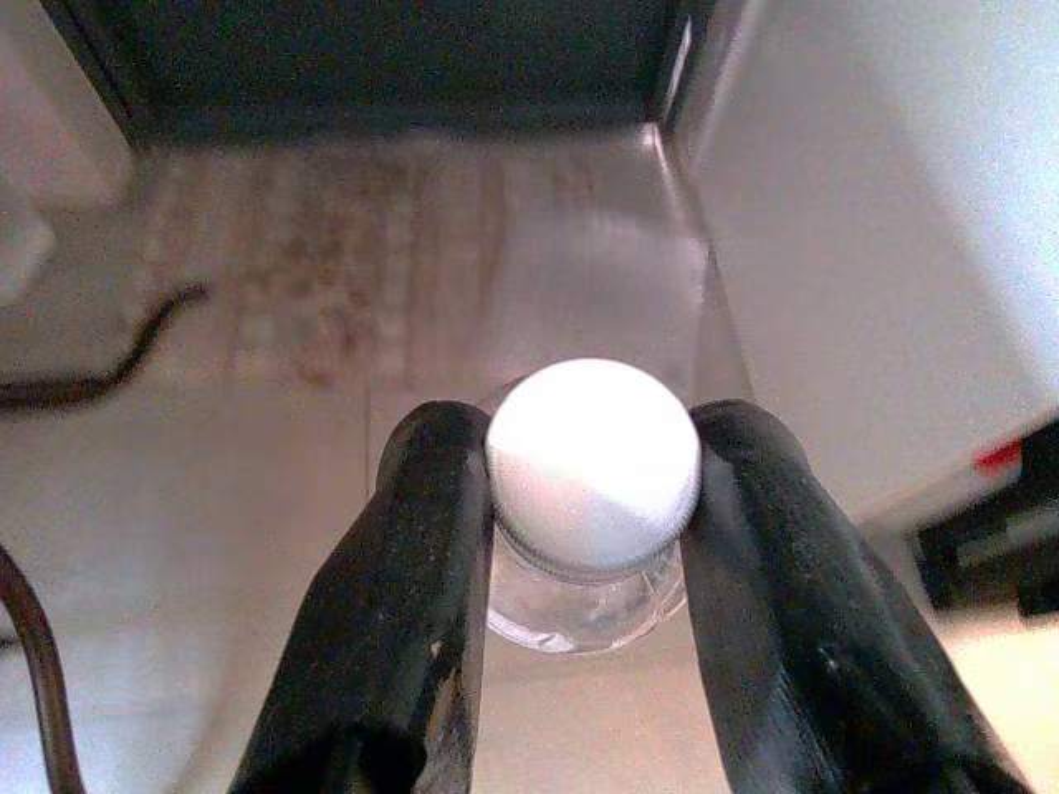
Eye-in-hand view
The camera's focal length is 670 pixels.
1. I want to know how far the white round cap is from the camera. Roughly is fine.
8 centimeters
